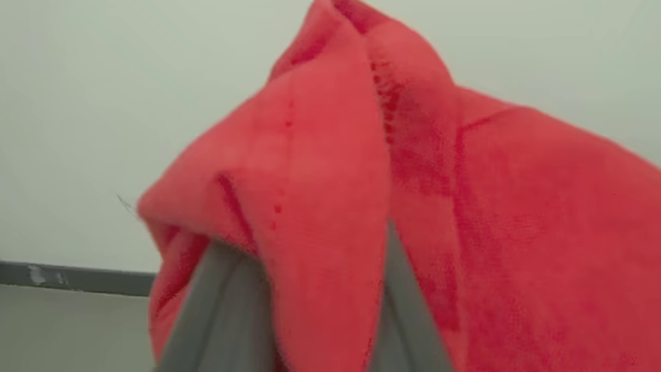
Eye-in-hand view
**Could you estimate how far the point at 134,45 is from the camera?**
around 80.8 cm

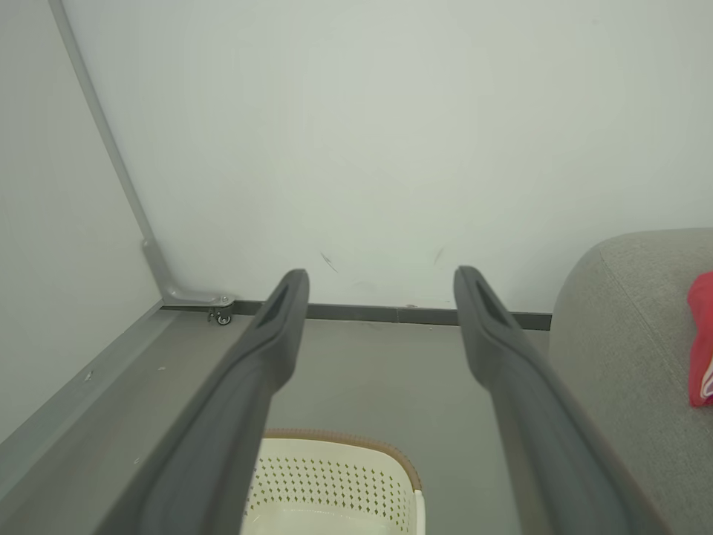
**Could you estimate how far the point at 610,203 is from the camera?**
around 69.0 cm

